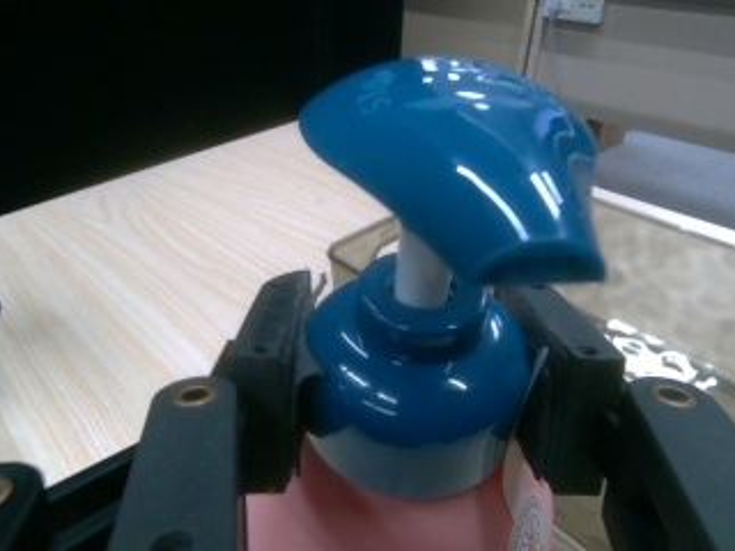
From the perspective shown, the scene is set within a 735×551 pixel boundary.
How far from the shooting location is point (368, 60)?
4.632 feet

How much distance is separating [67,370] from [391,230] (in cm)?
20.7

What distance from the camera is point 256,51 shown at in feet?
4.116

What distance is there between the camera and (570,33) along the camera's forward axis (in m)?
1.481

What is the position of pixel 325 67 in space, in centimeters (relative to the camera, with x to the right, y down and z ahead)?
(-12.4, -60.6, 145.1)

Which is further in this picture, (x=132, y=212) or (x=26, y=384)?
(x=132, y=212)

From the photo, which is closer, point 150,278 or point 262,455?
point 262,455

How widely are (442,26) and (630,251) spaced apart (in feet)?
5.628

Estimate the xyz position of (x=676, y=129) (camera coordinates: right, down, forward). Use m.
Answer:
(0.859, -0.406, 1.400)

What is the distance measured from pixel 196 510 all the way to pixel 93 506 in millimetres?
23

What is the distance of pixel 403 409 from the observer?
6.8 centimetres

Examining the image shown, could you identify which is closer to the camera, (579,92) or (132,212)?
(132,212)

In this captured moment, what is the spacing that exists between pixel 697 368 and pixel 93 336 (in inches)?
14.44

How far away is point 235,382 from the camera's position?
0.229 feet

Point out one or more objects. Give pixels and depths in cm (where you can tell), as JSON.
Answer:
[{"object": "bin", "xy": [697, 285], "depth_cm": 28.0}, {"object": "white stem", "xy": [421, 276]}]

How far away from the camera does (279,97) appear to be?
4.593ft

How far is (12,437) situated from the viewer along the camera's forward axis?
0.826 feet

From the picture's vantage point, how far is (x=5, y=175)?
838 millimetres
